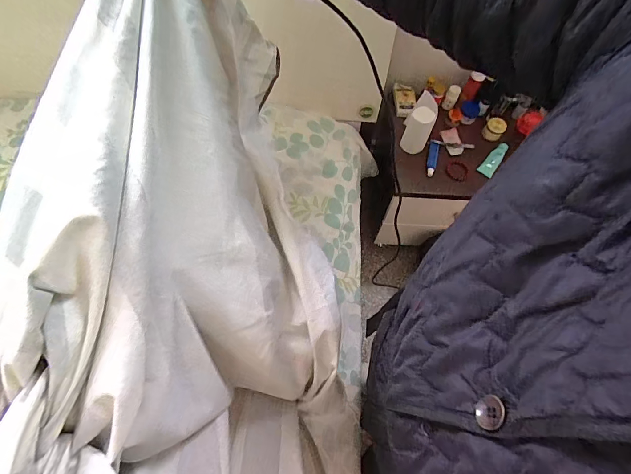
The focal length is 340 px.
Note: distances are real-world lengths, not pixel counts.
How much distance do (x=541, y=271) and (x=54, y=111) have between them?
31.7cm

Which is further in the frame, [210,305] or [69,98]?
[210,305]

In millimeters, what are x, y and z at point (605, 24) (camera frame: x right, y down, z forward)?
(160, -117, 185)

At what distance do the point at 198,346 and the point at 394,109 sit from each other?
1.005 meters

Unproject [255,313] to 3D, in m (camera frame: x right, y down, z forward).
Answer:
(-0.059, 0.075, 0.329)

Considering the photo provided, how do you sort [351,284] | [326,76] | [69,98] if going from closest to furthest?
1. [69,98]
2. [351,284]
3. [326,76]

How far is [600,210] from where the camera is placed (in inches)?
6.29

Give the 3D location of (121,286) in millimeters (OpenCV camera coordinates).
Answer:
(-119, 30, 206)

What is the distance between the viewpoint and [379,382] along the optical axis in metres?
0.381

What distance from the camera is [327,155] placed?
92.1cm

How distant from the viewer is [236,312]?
31.0cm

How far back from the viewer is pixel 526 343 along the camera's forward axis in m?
0.172

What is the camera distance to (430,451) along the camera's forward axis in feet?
0.694

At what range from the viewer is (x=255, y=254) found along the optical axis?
1.142 feet

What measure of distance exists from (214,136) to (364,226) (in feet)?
3.554

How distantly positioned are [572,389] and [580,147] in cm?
11.2

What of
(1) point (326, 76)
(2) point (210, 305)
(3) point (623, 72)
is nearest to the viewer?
(3) point (623, 72)

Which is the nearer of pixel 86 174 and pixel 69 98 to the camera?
pixel 86 174

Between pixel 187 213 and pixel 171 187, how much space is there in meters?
0.024

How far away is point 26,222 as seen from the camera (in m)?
0.200

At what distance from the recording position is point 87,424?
0.193 metres

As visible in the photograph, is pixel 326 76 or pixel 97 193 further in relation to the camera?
pixel 326 76

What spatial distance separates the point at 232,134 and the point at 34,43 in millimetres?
1030
